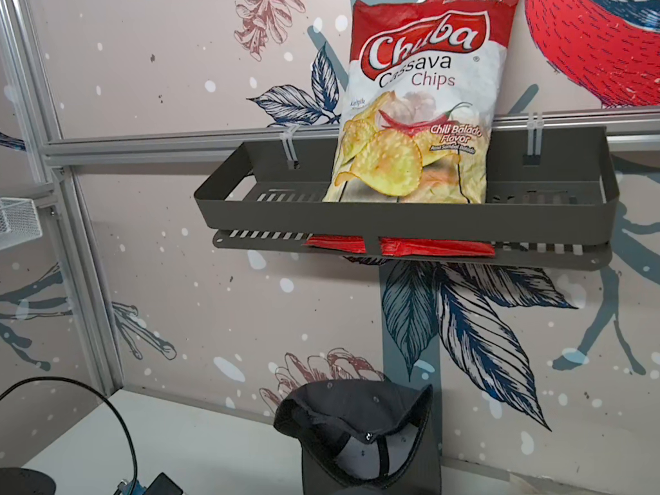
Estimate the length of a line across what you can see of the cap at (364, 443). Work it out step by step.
True size ~ 17.3 cm
Opposite edges: (299, 441), (437, 447)
Size in pixels = sqrt((437 - 299)**2 + (447 - 441)**2) = 138 px
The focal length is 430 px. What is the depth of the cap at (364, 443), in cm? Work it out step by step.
Distance from the camera = focal length * true size / size in pixels = 430 * 17.3 / 138 = 53.9 cm
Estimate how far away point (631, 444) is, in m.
0.54
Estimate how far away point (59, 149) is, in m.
0.69
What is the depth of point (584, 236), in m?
0.34
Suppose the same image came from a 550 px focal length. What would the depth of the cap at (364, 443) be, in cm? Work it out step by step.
Distance from the camera = focal length * true size / size in pixels = 550 * 17.3 / 138 = 68.9 cm
